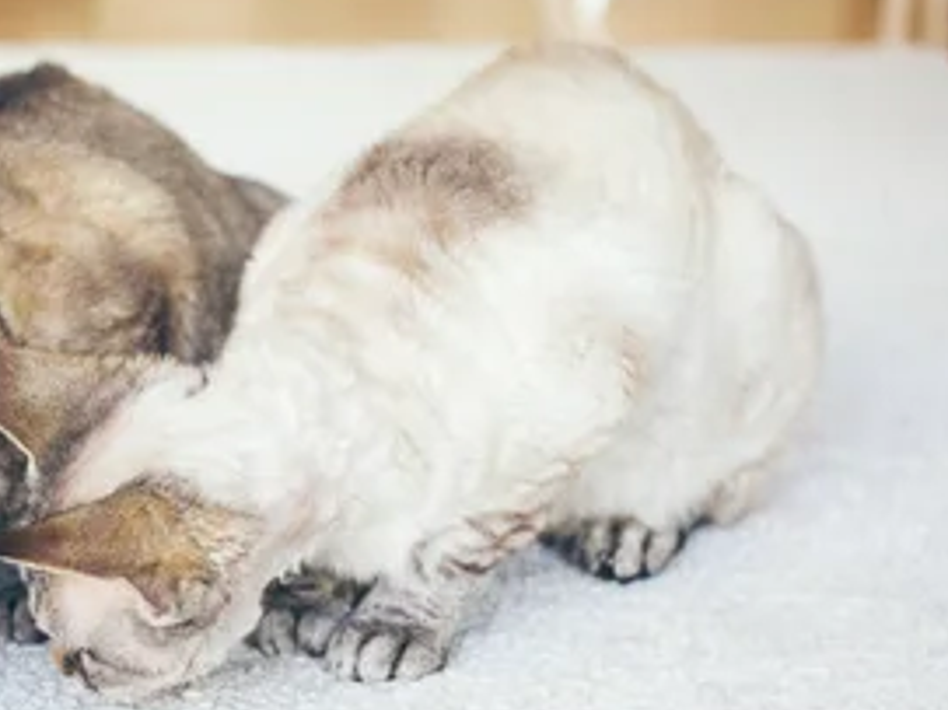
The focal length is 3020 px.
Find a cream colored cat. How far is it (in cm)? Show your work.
Pixel: (421, 389)
Opposite edges: (29, 585), (778, 215)
Apparent size = sqrt((778 - 29)**2 + (585 - 215)**2) = 835 px
Actual size ~ 36.3 cm
Depth = focal length * actual size / apparent size = 3020 * 36.3 / 835 = 131.3 cm
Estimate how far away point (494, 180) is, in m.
1.336
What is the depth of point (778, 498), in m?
1.487
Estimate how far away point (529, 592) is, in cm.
140.3
